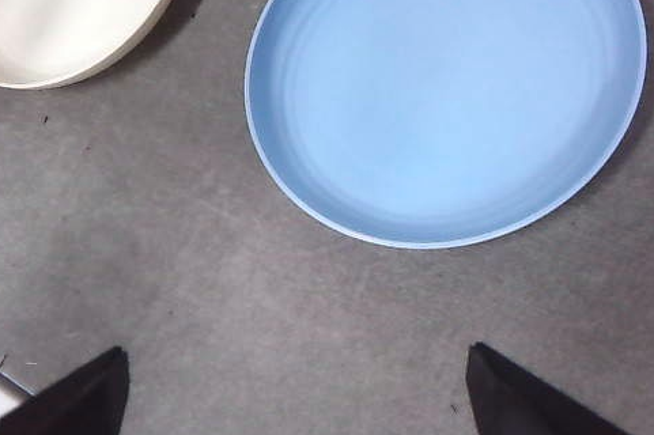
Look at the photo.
am I lined up on the blue plate at (448, 56) to within 3.9cm
No.
If the gripper moves 10cm in the direction it points, is it still short of the blue plate at (448, 56), or not?
Yes.
